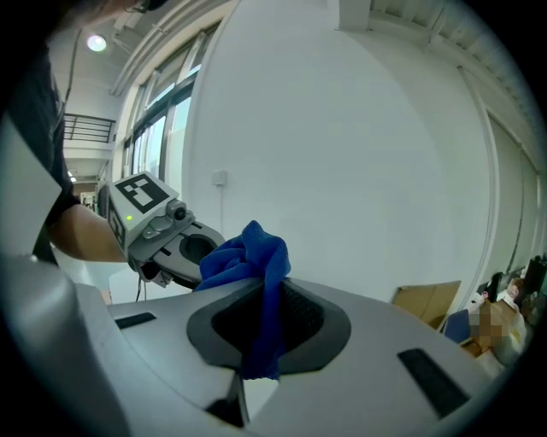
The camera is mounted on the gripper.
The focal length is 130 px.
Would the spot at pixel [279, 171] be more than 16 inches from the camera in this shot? yes
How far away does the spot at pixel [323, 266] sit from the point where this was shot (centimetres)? Roughly 60.7 centimetres.
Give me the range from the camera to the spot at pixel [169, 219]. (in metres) Looks like 0.135 metres.
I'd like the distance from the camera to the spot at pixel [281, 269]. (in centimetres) Close to 9.9 centimetres.
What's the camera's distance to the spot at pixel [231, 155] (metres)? Its depth is about 0.680 metres.
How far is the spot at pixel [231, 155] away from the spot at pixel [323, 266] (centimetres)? Looks like 78.7 centimetres.
